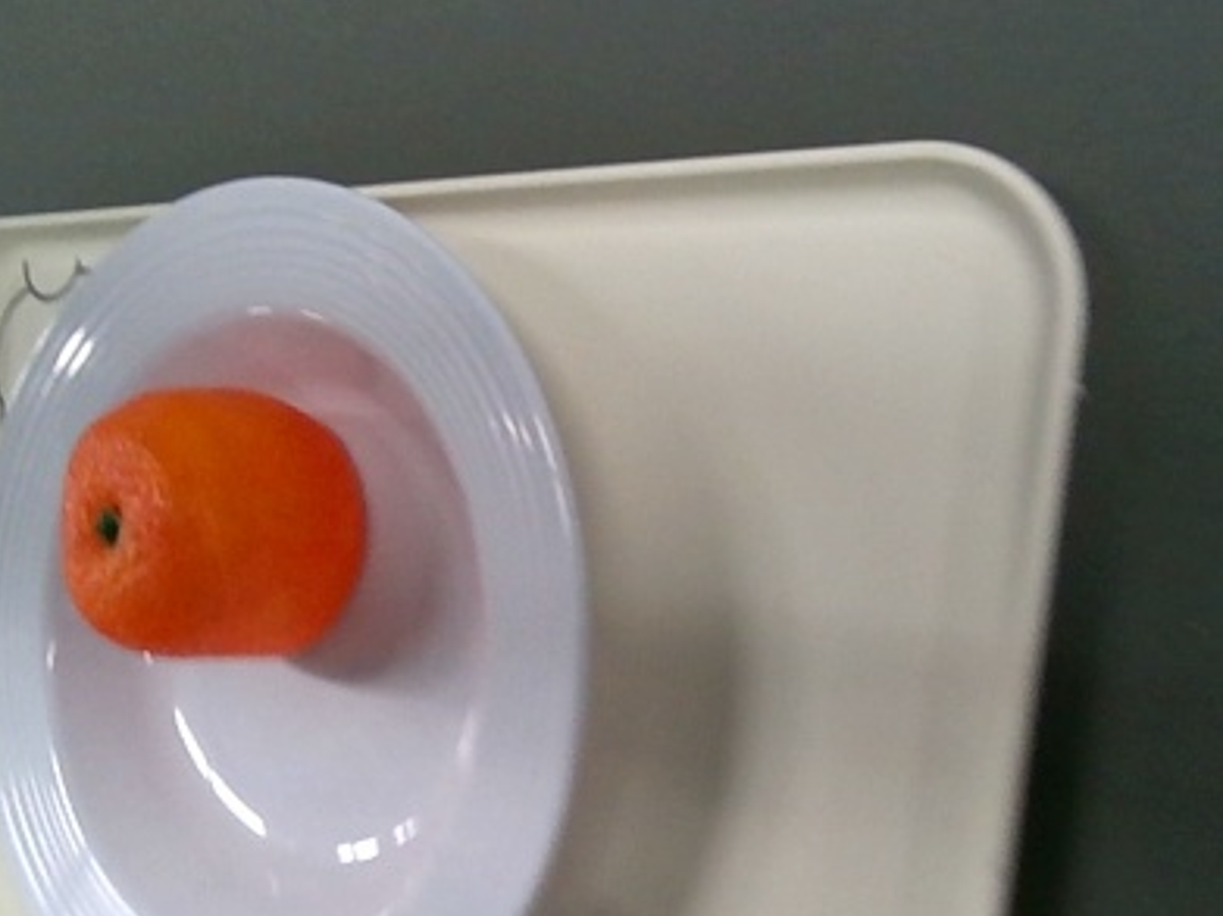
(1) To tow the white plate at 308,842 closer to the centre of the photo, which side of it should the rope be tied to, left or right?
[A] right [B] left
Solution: A
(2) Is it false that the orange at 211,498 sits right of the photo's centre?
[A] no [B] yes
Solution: B
